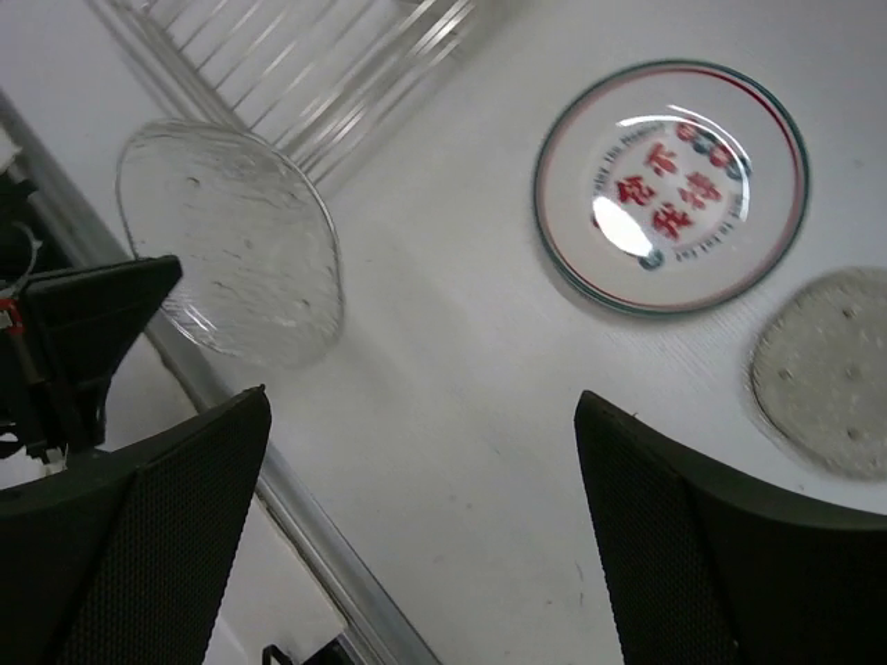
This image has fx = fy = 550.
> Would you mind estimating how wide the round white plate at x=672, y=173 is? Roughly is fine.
20 centimetres
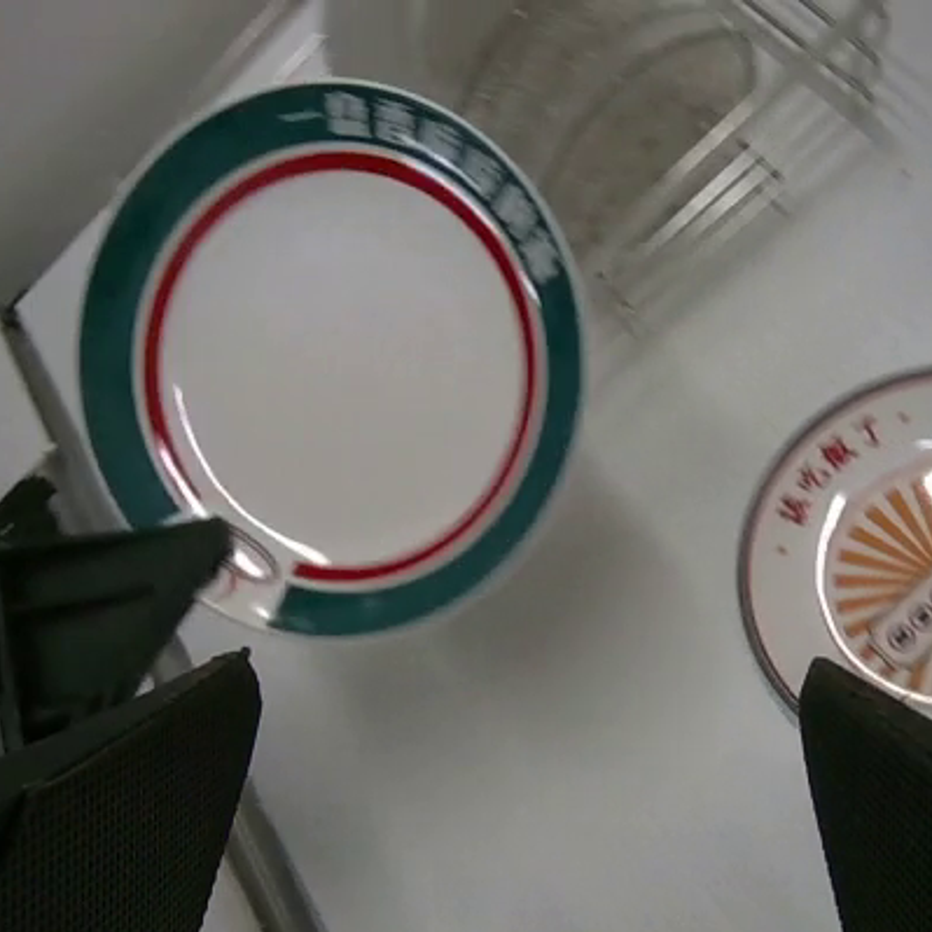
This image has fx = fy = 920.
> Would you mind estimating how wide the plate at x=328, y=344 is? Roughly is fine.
19 centimetres
